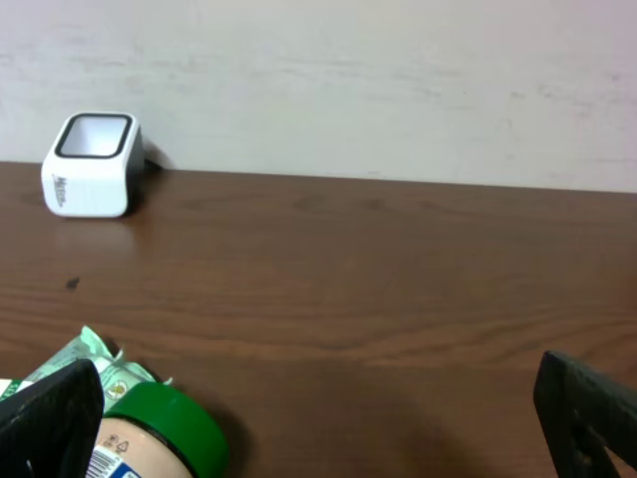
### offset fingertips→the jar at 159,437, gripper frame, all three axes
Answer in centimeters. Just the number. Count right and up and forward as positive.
(-6.9, -9.3, 6.7)

